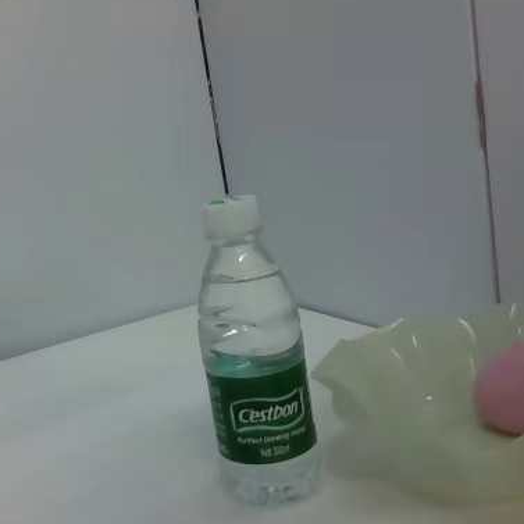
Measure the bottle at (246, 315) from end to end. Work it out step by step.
Physical span: about 17.9 cm
Edges: (228, 197), (277, 502)
Apparent span = sqrt((277 - 228)^2 + (502 - 197)^2) = 309 px
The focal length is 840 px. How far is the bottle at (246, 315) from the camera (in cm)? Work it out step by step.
Depth = focal length * physical span / apparent span = 840 * 17.9 / 309 = 48.7 cm
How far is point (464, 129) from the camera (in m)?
0.623
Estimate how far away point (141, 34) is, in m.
0.913
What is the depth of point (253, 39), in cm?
84.8
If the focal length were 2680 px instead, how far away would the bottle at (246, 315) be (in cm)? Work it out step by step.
Depth = focal length * physical span / apparent span = 2680 * 17.9 / 309 = 155.2 cm
